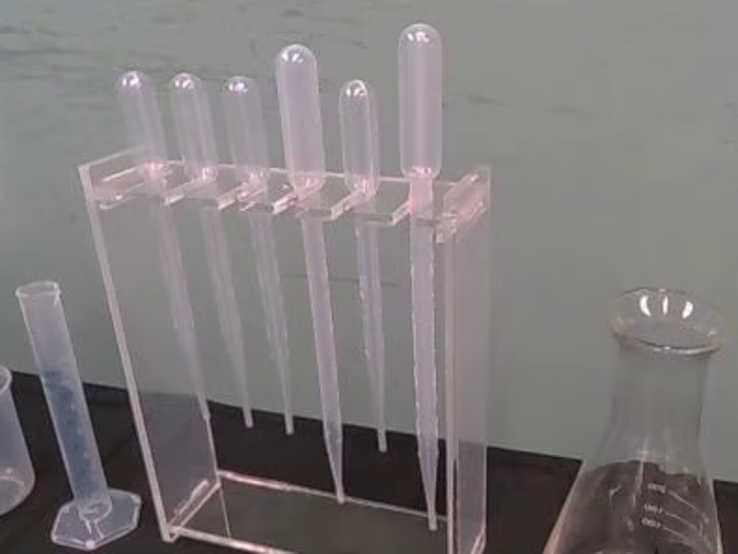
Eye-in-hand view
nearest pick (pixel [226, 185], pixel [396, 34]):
pixel [226, 185]
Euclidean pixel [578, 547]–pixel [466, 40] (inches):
16.9
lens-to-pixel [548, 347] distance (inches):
26.1
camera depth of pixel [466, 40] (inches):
23.1
